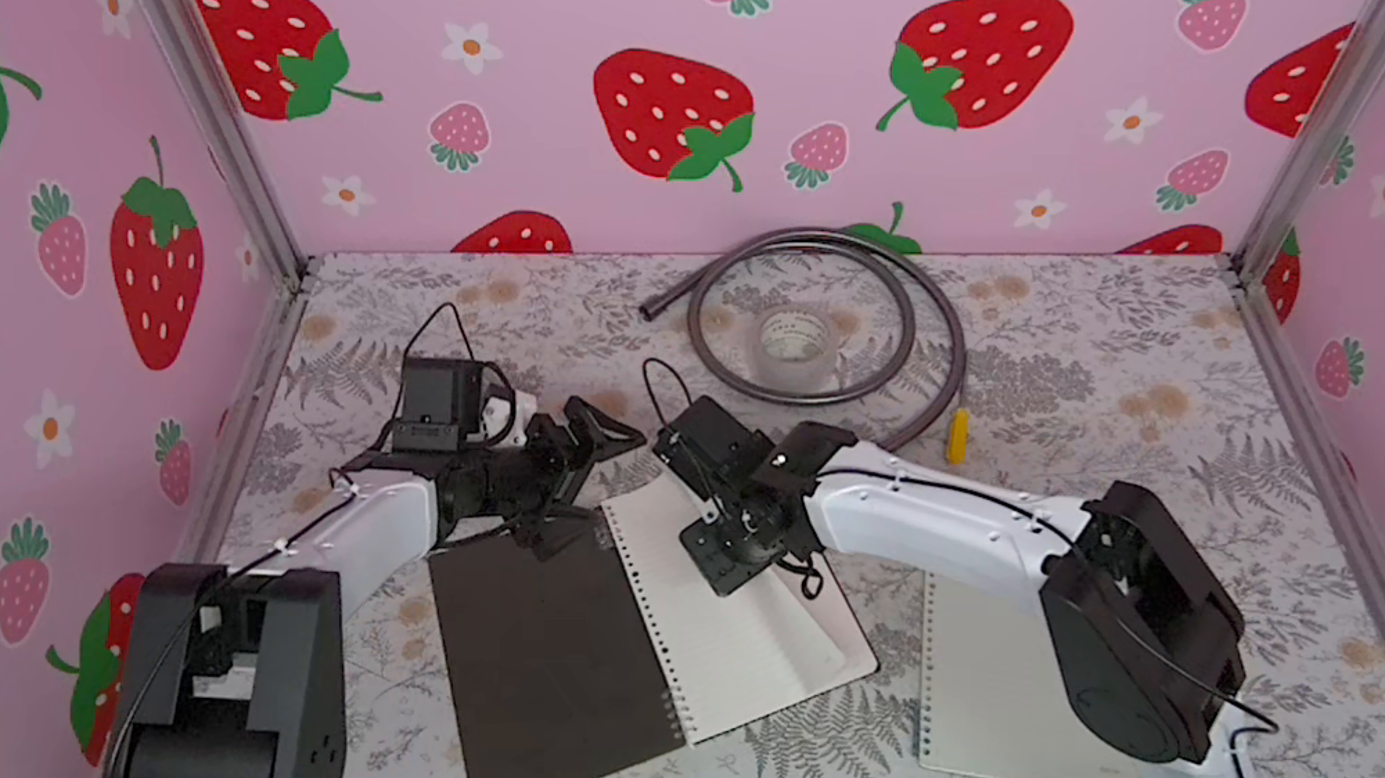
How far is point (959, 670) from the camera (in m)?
0.90
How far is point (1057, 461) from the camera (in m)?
1.06
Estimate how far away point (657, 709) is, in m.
0.89
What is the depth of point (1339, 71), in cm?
106.1
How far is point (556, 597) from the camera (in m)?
0.96
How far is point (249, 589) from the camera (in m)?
0.51
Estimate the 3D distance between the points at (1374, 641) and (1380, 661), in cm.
2.0
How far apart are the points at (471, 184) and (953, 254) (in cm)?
58.9
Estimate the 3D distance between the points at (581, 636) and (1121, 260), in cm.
79.6
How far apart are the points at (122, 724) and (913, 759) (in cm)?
61.3
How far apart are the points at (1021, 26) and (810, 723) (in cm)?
71.9
